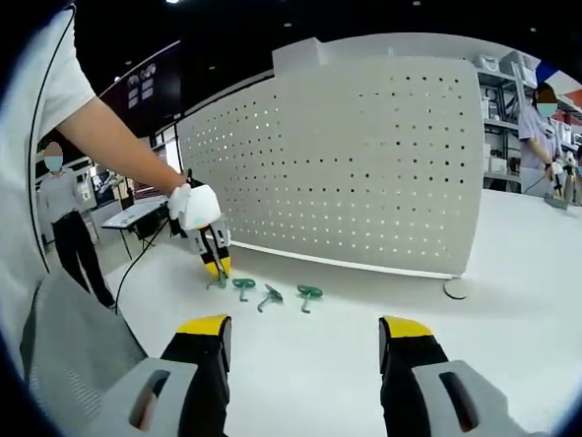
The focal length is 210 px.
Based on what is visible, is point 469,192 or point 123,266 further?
point 123,266

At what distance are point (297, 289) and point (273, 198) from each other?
0.629 feet

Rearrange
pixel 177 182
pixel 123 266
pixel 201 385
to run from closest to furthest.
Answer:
pixel 201 385 → pixel 177 182 → pixel 123 266

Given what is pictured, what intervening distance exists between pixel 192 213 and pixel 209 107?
0.295m

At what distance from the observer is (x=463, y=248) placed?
259 millimetres

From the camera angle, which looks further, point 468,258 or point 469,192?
point 468,258

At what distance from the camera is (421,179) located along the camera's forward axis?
10.51 inches

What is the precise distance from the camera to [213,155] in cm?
47.8

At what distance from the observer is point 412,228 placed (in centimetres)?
30.2

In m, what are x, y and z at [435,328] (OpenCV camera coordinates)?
(0.199, 0.152, 0.207)

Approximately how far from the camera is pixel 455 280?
0.277 metres

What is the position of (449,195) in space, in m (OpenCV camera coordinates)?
(0.240, -0.037, 0.250)

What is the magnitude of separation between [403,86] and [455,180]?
16.1cm

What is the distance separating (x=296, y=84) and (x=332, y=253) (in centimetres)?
32.6

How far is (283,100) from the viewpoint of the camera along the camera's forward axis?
335 millimetres

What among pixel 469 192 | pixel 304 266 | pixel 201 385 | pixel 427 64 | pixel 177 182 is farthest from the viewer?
pixel 304 266

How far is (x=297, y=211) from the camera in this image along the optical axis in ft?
1.341

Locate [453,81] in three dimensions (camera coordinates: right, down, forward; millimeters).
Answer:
(230, -201, 180)

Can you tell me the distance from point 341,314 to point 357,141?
0.267 m

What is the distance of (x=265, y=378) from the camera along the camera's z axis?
193mm

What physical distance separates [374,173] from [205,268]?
0.414m

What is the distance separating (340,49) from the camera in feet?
6.895

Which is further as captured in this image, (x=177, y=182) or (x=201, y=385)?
(x=177, y=182)
